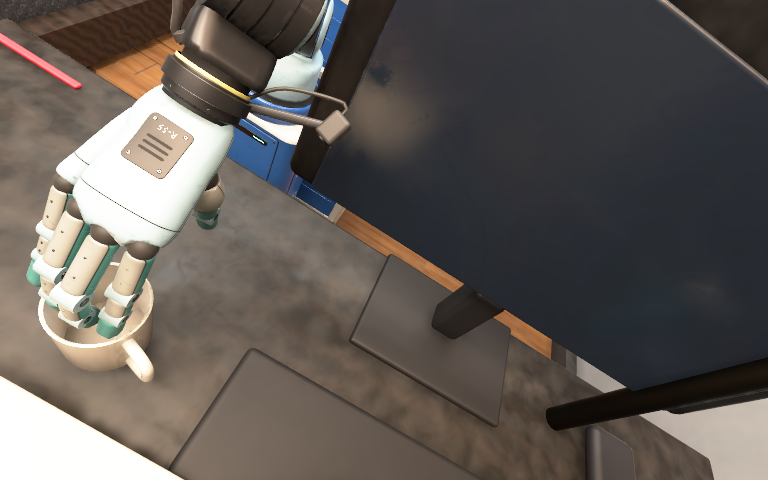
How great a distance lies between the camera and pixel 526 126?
12.55 inches

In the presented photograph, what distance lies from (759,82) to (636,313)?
0.250 metres

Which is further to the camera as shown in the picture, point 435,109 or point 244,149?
point 244,149

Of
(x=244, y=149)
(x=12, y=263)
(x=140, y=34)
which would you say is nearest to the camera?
(x=12, y=263)

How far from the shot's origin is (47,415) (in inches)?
12.76

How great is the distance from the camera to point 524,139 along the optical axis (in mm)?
327

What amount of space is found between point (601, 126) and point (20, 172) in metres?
0.644

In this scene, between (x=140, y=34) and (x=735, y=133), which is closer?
(x=735, y=133)

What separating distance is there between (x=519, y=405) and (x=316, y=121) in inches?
21.46

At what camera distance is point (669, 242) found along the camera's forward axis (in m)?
0.346

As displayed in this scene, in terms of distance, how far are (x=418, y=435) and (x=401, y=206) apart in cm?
31.5

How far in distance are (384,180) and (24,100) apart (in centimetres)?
52.2

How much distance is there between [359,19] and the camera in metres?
0.317

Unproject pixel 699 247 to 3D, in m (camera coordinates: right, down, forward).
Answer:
(0.282, 0.007, 0.339)

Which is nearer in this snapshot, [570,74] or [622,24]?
[622,24]

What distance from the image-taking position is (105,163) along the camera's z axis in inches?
10.48

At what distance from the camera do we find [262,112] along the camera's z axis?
305 millimetres

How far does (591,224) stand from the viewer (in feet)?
1.183

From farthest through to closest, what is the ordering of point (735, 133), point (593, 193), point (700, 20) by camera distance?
point (593, 193) → point (735, 133) → point (700, 20)

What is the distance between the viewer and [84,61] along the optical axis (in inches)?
55.43

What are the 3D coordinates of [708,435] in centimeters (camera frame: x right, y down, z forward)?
(92.4, 55.7, 108.1)

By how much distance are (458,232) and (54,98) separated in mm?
598

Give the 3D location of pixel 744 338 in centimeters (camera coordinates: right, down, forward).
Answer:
(37.0, 10.1, 39.0)
